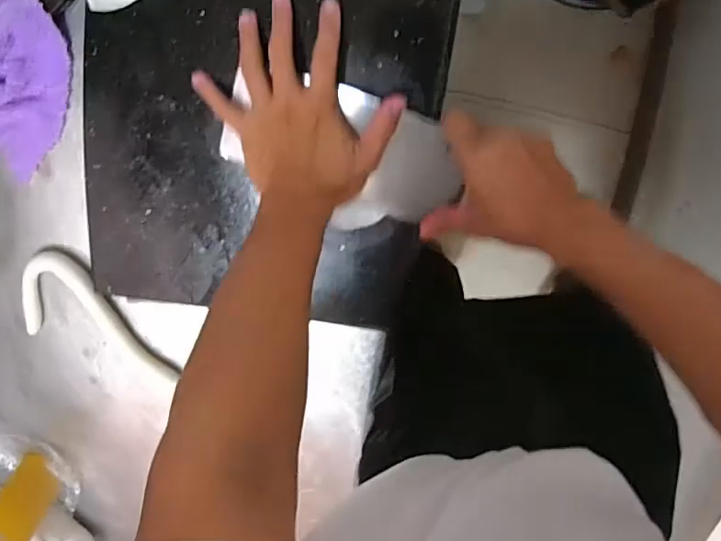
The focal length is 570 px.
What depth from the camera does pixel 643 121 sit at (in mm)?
1119

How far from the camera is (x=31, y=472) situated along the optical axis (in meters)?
0.661

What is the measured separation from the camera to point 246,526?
0.228 meters

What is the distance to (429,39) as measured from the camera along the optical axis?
421 mm

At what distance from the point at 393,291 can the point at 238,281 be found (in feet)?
0.766

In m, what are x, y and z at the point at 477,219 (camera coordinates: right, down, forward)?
(0.089, -0.041, 0.430)

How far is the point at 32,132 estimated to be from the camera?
482 mm

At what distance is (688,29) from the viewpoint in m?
0.888

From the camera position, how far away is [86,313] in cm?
56.2

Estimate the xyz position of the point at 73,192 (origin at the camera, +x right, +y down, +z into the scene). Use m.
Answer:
(-0.274, -0.084, 0.494)

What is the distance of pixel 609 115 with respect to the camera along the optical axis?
114.4 cm

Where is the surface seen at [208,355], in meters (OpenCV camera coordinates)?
(-0.080, 0.043, 0.289)

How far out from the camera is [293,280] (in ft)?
1.193
